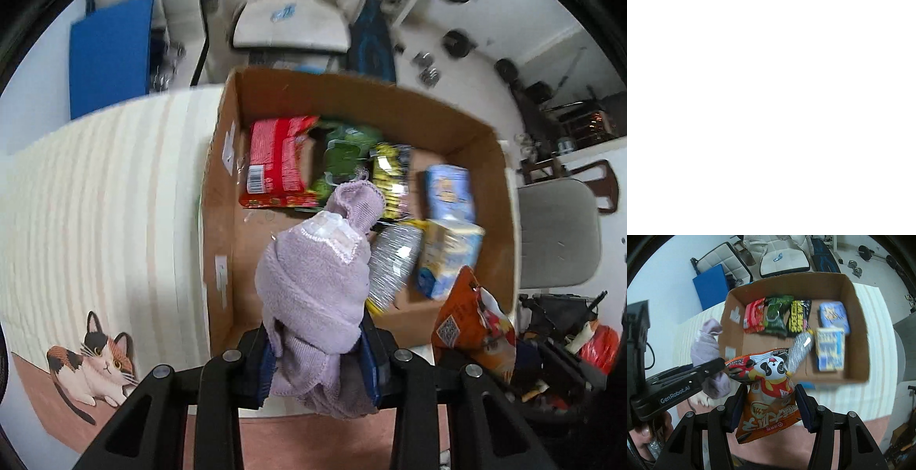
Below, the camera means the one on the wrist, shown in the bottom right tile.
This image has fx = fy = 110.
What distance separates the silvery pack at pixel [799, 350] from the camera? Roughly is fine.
24 centimeters

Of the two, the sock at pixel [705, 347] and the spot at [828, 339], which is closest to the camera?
the sock at pixel [705, 347]

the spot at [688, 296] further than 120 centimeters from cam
no

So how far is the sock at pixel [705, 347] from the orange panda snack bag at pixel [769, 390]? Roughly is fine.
10 centimeters

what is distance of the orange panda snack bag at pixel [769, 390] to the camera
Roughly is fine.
10 centimeters

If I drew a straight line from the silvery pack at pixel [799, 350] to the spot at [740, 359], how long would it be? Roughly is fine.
17 centimeters

